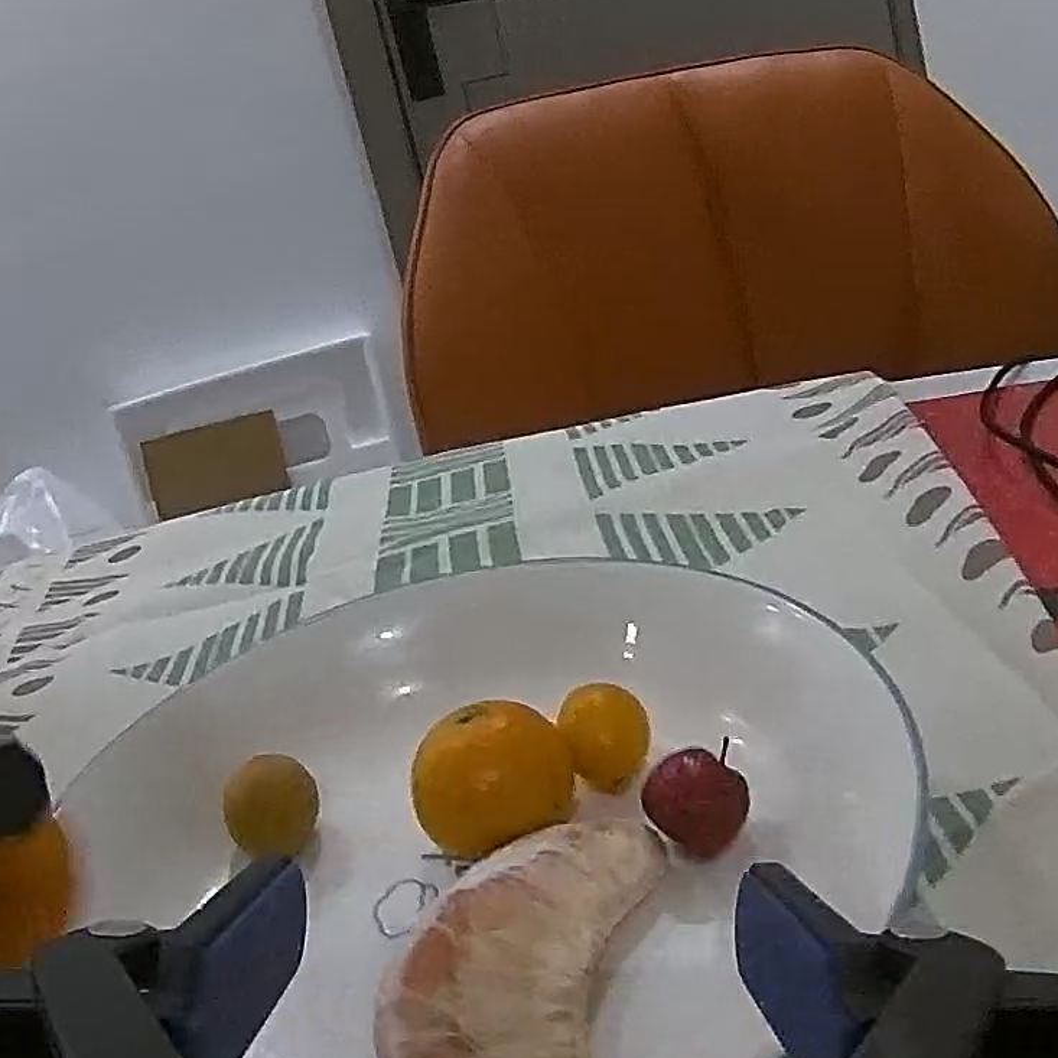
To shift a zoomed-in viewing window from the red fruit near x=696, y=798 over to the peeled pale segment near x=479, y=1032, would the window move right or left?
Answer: left
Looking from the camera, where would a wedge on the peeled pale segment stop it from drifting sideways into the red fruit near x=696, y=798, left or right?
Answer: right
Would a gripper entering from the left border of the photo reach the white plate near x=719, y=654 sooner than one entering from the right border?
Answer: no
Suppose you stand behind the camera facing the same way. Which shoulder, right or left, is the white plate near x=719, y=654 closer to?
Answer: right
